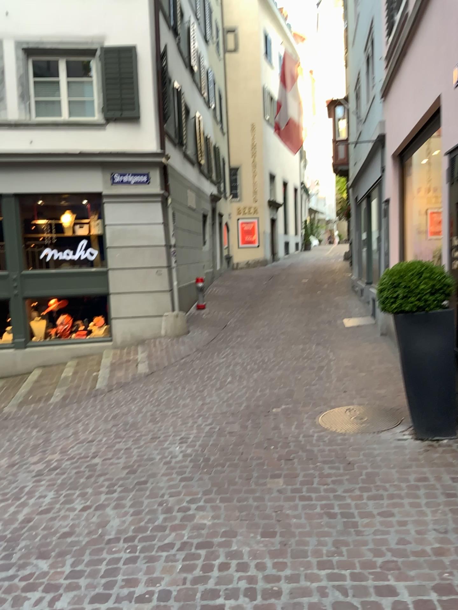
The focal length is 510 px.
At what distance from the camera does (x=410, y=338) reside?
379cm

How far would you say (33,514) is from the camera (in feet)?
10.6

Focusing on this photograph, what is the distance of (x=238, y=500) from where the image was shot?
308cm

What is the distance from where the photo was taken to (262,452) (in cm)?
380

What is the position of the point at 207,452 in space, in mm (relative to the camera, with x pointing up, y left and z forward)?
(-1196, 158, 3922)

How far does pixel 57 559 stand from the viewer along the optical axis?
8.71 feet

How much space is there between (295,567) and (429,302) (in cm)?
213

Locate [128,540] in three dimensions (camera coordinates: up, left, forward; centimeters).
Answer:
(-132, 54, 276)

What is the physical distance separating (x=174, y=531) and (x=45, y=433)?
8.67ft

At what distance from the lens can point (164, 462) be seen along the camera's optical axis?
383cm

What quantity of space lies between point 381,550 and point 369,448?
1292 millimetres

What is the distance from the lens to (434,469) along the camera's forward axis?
3248 millimetres

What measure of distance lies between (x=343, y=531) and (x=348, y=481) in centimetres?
59

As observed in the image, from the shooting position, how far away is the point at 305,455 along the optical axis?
3678mm

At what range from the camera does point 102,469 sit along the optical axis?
12.6ft

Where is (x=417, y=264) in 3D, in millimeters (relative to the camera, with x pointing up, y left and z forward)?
(263, -1471, 3939)
